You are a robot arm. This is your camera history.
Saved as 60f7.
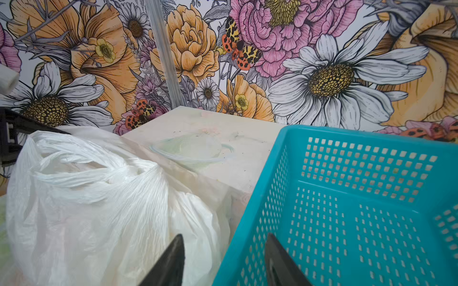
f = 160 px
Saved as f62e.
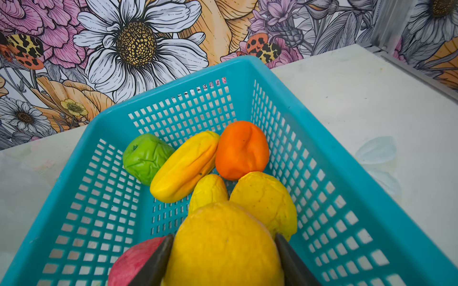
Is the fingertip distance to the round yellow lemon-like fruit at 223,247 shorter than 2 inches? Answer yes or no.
yes
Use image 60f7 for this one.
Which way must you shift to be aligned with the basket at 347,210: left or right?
right
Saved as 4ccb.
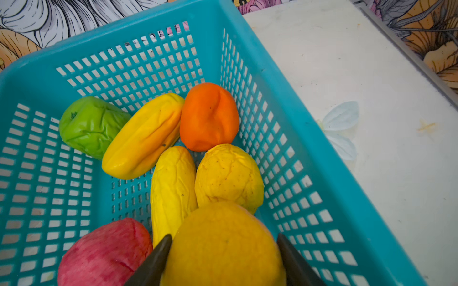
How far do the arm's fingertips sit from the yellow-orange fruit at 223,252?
roughly 1.0 inches
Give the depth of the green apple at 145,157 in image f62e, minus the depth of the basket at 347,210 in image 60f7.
-2.0 inches
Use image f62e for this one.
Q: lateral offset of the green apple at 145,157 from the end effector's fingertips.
4.2 inches to the left
